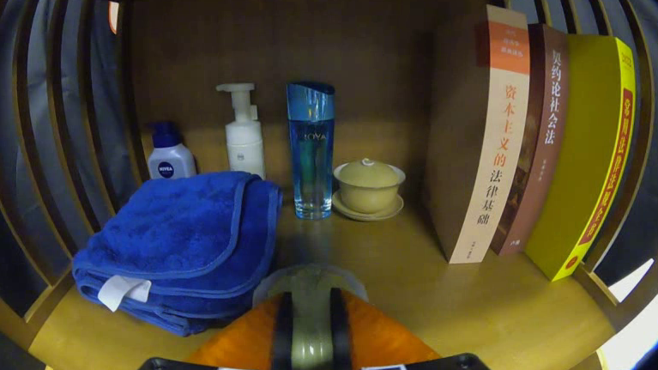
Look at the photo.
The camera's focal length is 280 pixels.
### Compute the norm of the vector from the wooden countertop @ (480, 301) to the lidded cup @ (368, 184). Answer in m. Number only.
0.190

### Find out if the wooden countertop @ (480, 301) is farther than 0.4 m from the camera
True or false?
False.

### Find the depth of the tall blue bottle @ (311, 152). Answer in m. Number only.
0.323

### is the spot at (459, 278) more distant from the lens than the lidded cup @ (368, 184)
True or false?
False.

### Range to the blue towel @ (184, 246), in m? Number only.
0.191

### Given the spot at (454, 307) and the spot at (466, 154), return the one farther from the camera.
spot at (466, 154)

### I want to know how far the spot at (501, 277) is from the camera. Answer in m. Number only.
0.236

